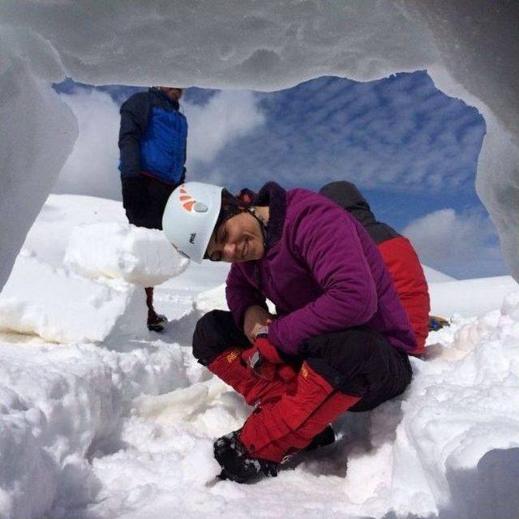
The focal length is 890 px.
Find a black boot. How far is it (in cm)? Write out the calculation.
Position in the image: (240, 461)
Edge pixels: (214, 444), (275, 476)
Size in pixels = sqrt((275 - 214)^2 + (476 - 444)^2) = 69 px
Real size: about 21.7 cm
Distance from the camera = focal length * real size / size in pixels = 890 * 21.7 / 69 = 279.9 cm
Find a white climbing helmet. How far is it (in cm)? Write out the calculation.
Position in the image: (192, 217)
Edge pixels: (184, 255), (199, 182)
Size in pixels = sqrt((199 - 184)^2 + (255 - 182)^2) = 75 px
Real size: about 23.9 cm
Distance from the camera = focal length * real size / size in pixels = 890 * 23.9 / 75 = 283.6 cm
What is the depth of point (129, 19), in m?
2.19
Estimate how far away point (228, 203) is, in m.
2.83
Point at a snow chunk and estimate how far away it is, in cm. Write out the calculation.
Position in the image: (123, 253)
Edge pixels: (68, 245), (188, 263)
Size in pixels = sqrt((188 - 68)^2 + (263 - 245)^2) = 121 px
Real size: about 60.6 cm
Distance from the camera = focal length * real size / size in pixels = 890 * 60.6 / 121 = 445.7 cm
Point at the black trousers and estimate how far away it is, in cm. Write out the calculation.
Position in the image: (324, 357)
Edge pixels: (195, 331), (410, 376)
Size in pixels = sqrt((410 - 195)^2 + (376 - 331)^2) = 220 px
Real size: about 68.9 cm
Distance from the camera = focal length * real size / size in pixels = 890 * 68.9 / 220 = 278.7 cm
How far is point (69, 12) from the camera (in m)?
2.20
